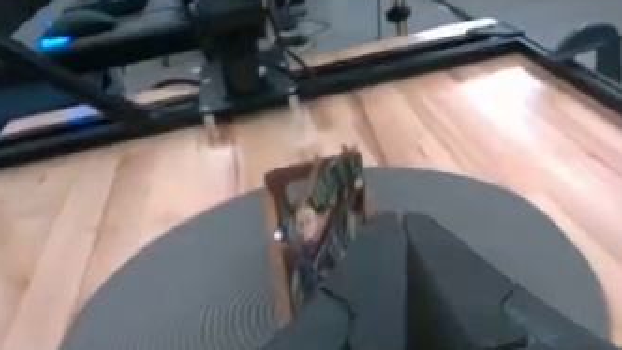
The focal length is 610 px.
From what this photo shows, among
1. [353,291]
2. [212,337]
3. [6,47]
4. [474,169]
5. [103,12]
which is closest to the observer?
[353,291]

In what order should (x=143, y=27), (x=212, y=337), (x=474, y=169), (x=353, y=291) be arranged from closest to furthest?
1. (x=353, y=291)
2. (x=212, y=337)
3. (x=474, y=169)
4. (x=143, y=27)

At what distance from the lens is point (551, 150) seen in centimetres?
55.8

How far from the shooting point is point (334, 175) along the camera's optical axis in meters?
0.446

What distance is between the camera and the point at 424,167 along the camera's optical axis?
57.8 centimetres

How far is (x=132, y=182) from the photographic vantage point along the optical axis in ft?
2.190

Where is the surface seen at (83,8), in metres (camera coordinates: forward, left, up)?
(1.125, 0.419, 0.309)

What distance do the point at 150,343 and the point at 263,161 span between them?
261 mm

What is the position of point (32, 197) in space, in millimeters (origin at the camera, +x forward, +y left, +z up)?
(681, 303, -23)

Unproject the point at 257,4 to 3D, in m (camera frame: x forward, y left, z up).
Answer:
(0.713, 0.063, 0.202)

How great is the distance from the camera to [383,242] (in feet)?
0.299

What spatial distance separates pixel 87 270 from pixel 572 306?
38.6 cm

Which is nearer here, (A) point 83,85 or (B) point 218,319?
(B) point 218,319

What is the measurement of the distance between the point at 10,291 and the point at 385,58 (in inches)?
20.80

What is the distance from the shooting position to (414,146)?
61.6 cm

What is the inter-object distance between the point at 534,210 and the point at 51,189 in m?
0.509

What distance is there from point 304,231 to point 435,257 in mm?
351

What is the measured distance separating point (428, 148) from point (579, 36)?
256mm

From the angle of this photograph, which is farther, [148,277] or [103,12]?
[103,12]

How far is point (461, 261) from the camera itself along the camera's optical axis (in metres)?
0.083

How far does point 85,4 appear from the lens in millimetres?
1137

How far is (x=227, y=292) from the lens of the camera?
1.518ft

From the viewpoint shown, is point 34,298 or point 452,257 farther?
point 34,298
